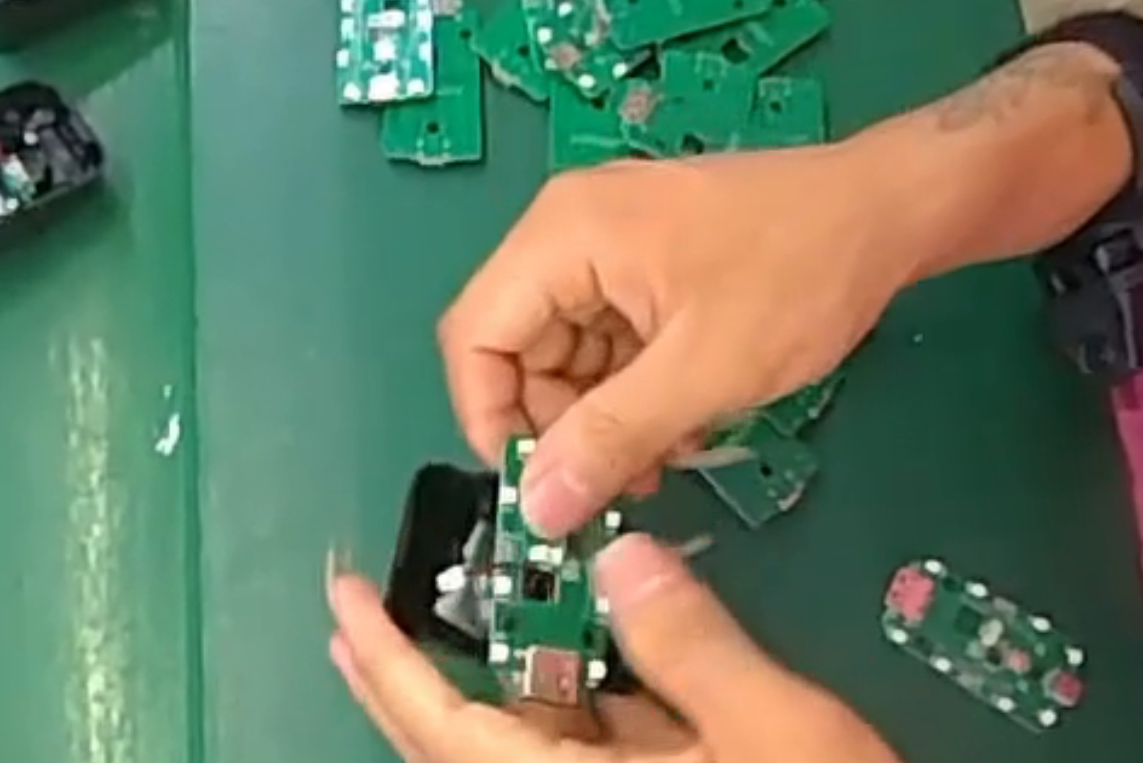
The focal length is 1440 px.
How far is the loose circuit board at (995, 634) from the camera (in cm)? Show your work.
Edges: (887, 585), (1082, 700)
True size ≈ 7.0 cm
Size in the image = √((1082 − 887)² + (700 − 585)²) = 226 px
Distance = focal length × true size / size in the image = 1440 × 7.0 / 226 = 44.6 cm
